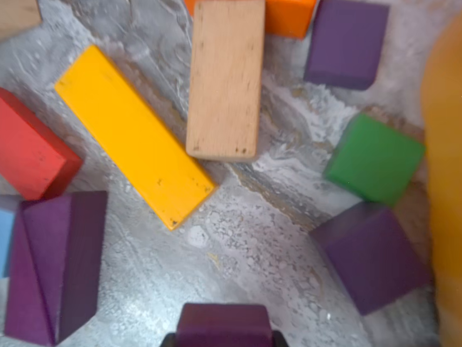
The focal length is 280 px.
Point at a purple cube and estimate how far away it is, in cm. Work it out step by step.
Location: (348, 35)
Opposite edges: (311, 37), (381, 49)
Apparent size = √((381 - 311)² + (49 - 37)²) = 71 px
Actual size ≈ 3.0 cm
Depth = focal length × actual size / apparent size = 280 × 3.0 / 71 = 11.8 cm
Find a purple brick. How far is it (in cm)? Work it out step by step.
Location: (370, 257)
Opposite edges: (337, 278), (405, 234)
Apparent size = √((405 - 337)² + (278 - 234)²) = 81 px
Actual size ≈ 2.9 cm
Depth = focal length × actual size / apparent size = 280 × 2.9 / 81 = 10.0 cm
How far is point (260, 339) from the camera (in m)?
0.083
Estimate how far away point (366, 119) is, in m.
0.120
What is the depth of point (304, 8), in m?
0.113
